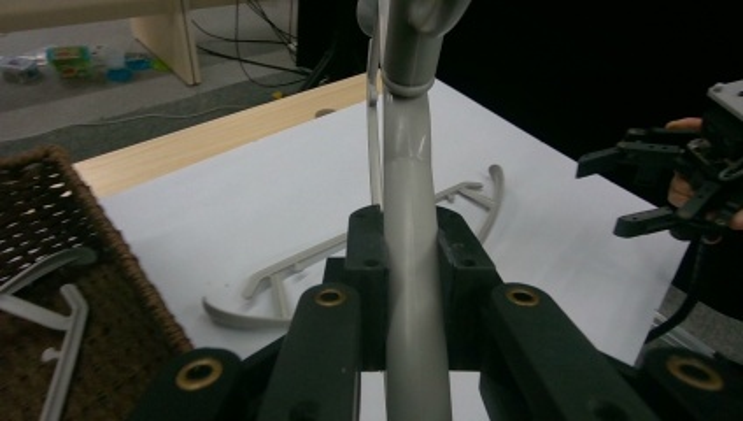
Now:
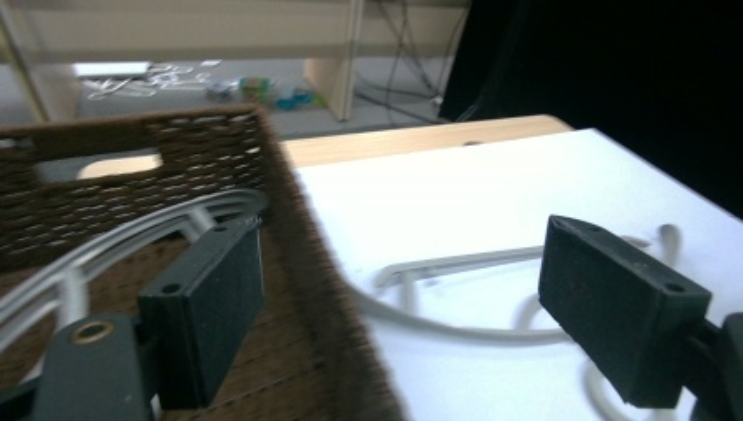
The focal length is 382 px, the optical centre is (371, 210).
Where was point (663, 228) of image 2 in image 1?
[491, 169]
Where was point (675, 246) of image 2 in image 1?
[500, 182]
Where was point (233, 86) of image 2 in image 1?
[40, 60]
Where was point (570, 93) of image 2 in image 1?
hidden
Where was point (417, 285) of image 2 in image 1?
[286, 283]
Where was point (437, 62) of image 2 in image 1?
[284, 2]
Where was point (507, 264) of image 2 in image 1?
hidden
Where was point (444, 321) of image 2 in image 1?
hidden
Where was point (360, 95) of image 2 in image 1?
[207, 51]
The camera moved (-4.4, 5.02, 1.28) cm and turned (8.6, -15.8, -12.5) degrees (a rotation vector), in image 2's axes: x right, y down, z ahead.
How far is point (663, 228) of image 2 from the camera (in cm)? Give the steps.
In image 1: (491, 169)
Lens distortion: small
Without the rotation = (491, 169) rotated by (-8.6, 15.8, 12.5) degrees = (621, 268)
Parallax in x = 621 - 663 = -42 px
Pixels from centre = 621 - 371 = 250 px
Depth = (focal length * move right - pixels from centre * move ahead) / parallax = (382 * (-4.4) - 250 * 1.28) / (-42) = (-1680.8 - 320) / (-42) = -2000.8 / (-42) = 47.6 cm
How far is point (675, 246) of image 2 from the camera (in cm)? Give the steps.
In image 1: (500, 182)
Lens distortion: small
Without the rotation = (500, 182) rotated by (-8.6, 15.8, 12.5) degrees = (631, 285)
Parallax in x = 631 - 675 = -44 px
Pixels from centre = 631 - 371 = 260 px
Depth = (focal length * move right - pixels from centre * move ahead) / parallax = (382 * (-4.4) - 260 * 1.28) / (-44) = (-1680.8 - 332.8) / (-44) = -2013.6 / (-44) = 45.8 cm
